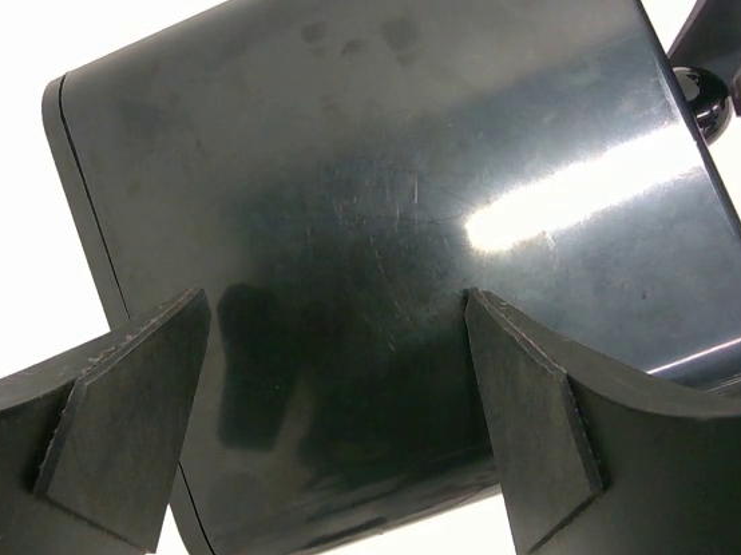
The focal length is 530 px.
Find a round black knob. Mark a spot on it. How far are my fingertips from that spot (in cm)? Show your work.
Where the fingertips would meet: at (335, 301), depth ≈ 14.9 cm
Round black knob: at (709, 100), depth ≈ 17.1 cm
Ahead = object depth − fingertip depth = 17.1 − 14.9 = 2.2 cm
Right of the fingertips ≈ 12.2 cm
Down from the fingertips ≈ -6.3 cm
Straight-line distance = √(ahead² + right² + down²) = √(2.2² + 12.2² + (-6.3)²) = 13.9 cm
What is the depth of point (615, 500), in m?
0.067
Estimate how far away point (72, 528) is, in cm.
8.0
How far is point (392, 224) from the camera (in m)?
0.157
